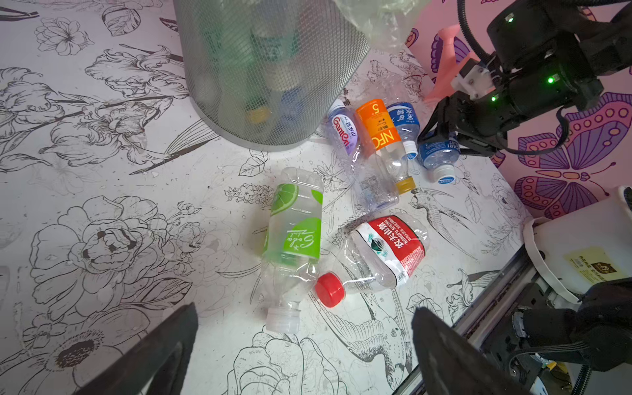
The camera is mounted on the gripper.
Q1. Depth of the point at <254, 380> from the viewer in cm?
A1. ~21.5 cm

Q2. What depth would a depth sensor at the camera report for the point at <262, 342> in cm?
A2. ~22.9 cm

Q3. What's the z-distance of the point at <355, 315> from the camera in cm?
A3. ~27.6 cm

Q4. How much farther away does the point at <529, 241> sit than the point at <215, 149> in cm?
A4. ~14.6 cm

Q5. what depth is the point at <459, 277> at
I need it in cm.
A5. ~36.0 cm

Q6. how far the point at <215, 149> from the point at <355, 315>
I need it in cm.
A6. ~27.2 cm

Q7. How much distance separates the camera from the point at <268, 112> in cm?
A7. ~25.8 cm

